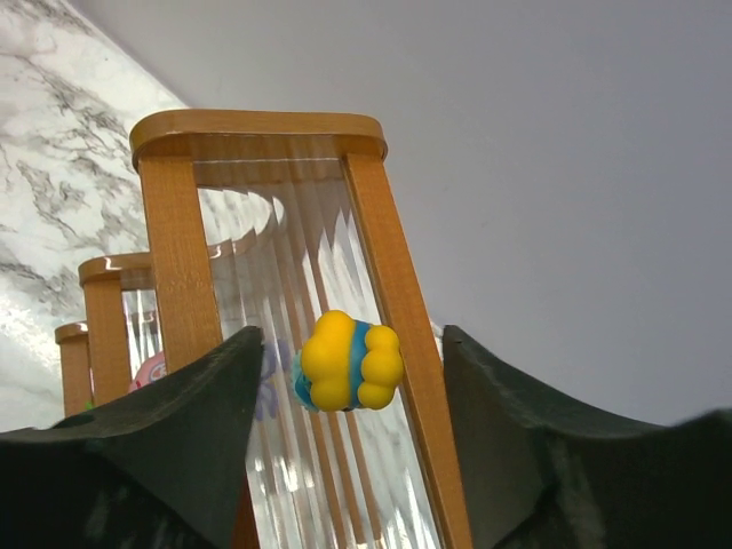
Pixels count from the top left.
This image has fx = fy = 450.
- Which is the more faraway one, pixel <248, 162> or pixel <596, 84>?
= pixel <596, 84>
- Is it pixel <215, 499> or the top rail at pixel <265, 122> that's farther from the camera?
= top rail at pixel <265, 122>
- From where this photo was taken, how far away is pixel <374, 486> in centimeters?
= 17.0
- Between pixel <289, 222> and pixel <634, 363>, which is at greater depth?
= pixel <634, 363>
